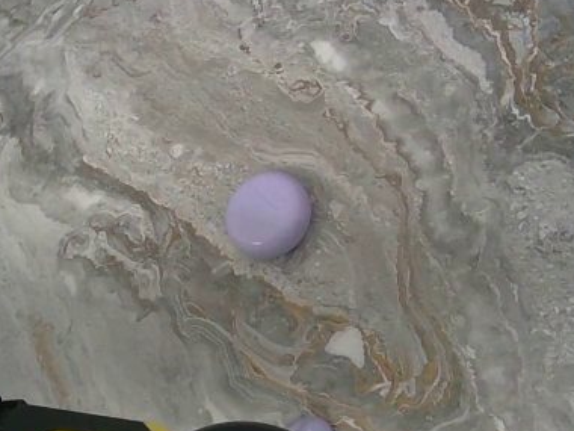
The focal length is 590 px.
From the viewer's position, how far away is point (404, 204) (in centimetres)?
31.3

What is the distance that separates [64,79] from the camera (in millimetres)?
478

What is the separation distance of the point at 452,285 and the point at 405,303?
0.077 feet

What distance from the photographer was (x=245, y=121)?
1.245 ft

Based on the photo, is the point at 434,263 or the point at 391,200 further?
the point at 391,200

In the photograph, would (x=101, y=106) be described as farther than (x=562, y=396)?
Yes

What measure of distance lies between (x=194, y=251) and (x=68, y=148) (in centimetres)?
15.8

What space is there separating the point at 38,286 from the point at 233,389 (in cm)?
17.7

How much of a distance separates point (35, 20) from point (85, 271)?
0.274 m

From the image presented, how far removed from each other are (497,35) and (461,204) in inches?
3.83

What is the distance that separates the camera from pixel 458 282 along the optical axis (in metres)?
0.286

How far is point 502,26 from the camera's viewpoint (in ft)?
1.087

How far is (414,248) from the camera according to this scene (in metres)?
0.302

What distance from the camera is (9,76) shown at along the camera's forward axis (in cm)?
51.3

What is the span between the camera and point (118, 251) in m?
0.381

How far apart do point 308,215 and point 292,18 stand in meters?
0.149

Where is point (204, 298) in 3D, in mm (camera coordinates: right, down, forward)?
(-48, 49, 340)

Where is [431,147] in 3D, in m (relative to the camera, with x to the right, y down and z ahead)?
(0.075, -0.035, 0.320)

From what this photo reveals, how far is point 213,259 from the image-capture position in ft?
1.142

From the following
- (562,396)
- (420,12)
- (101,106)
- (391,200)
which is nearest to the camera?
(562,396)

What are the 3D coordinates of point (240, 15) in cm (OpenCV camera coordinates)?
(-3.3, -13.7, 41.8)

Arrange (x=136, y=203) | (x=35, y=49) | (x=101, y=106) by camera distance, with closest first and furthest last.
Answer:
(x=136, y=203), (x=101, y=106), (x=35, y=49)
